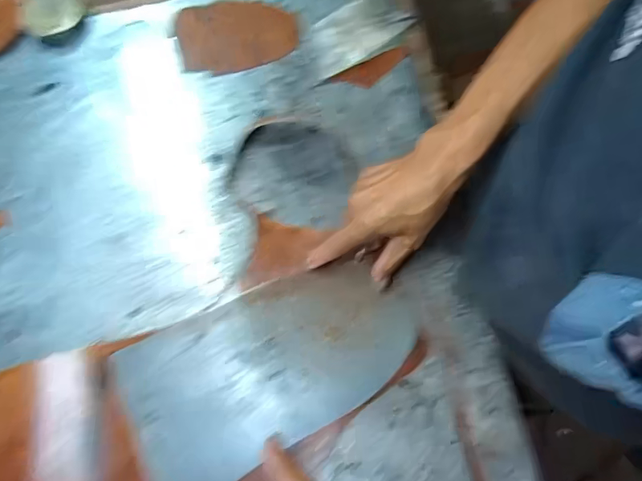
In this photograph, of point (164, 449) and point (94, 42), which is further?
point (94, 42)

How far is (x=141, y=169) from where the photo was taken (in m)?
0.524

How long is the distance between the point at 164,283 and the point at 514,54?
1.292 ft

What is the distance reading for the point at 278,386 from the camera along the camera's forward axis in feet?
1.461

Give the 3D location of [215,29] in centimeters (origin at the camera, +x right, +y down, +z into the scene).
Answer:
(-13.1, -26.1, 55.9)

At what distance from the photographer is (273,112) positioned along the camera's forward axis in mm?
532

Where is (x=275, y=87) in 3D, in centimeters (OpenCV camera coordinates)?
(-5.4, -18.3, 54.4)

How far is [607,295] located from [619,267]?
2.0 cm

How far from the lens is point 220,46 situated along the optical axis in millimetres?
558

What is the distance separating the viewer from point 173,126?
21.30 inches

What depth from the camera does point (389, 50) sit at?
1.785ft

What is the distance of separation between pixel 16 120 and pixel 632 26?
60.1 centimetres

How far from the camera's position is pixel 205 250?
1.614 feet

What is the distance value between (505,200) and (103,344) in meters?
0.400

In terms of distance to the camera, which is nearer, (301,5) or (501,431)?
(501,431)

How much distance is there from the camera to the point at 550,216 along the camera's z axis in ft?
1.062

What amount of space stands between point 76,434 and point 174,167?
291 mm

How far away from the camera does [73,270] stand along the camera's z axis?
0.480 meters

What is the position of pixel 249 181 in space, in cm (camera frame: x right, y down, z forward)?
(-8.0, -6.6, 51.1)

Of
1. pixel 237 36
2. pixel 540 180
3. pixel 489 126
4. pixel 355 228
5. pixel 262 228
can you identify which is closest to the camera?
pixel 540 180

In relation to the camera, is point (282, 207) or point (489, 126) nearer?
point (489, 126)

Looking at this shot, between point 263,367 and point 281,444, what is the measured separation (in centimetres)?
7.1

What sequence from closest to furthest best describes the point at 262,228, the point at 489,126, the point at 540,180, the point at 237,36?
the point at 540,180, the point at 489,126, the point at 262,228, the point at 237,36
